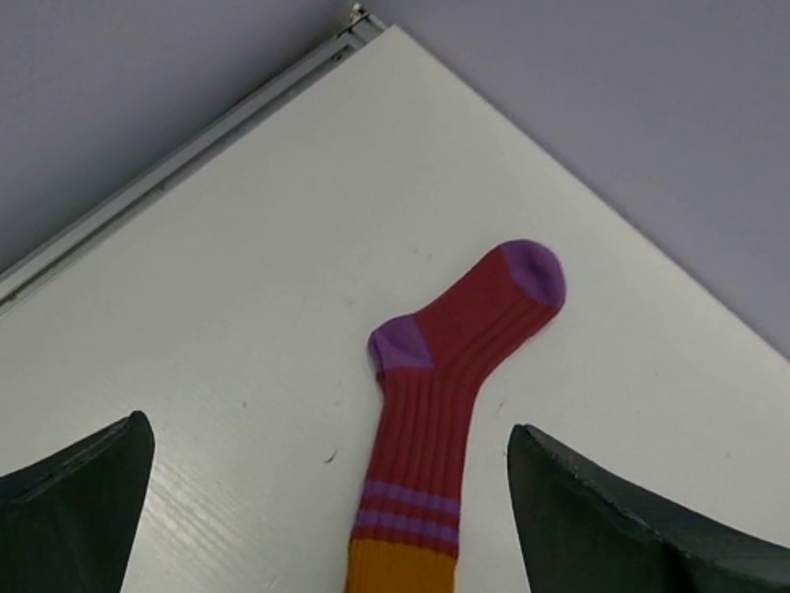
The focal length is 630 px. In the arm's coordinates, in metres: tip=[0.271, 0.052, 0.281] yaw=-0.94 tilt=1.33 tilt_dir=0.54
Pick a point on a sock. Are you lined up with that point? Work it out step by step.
Sock: at (433, 356)
Where the gripper would land if it went straight down: (195, 566)
Gap right in the image ≈ 0.158 m
Gap up in the image ≈ 0.160 m
Image right, in the arm's axes = (cos(yaw), sin(yaw)) = (cos(-0.94), sin(-0.94)) = (0.590, -0.808)
Image up, in the arm's axes = (-sin(yaw), cos(yaw)) = (0.808, 0.590)
Move = gap right × image right + gap up × image up = 0.158 × (0.590, -0.808) + 0.160 × (0.808, 0.590) = (0.223, -0.033) m
Goal = tip + move = (0.271, 0.052) + (0.223, -0.033) = (0.494, 0.019) m
Distance to move = √(0.223² + (-0.033)²) = 0.225 m
Lined up (within 0.02 m)? 0.225 ≥ 0.02, so no
